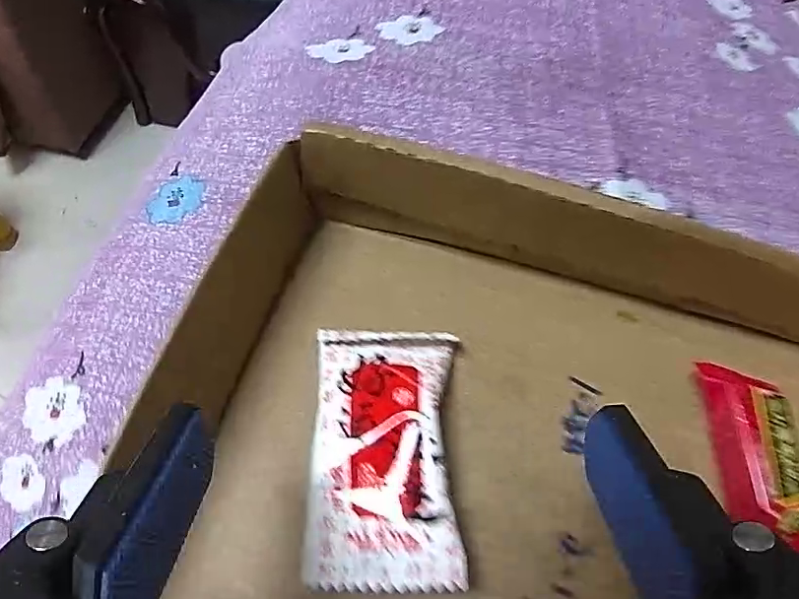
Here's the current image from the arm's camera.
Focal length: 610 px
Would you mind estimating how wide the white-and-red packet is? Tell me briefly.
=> The estimated width of the white-and-red packet is 0.03 meters.
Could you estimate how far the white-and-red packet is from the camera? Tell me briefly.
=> The white-and-red packet has a depth from the camera of 0.15 meters.
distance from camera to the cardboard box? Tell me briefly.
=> Seen from the camera, the cardboard box lies at a depth of 0.16 meters.
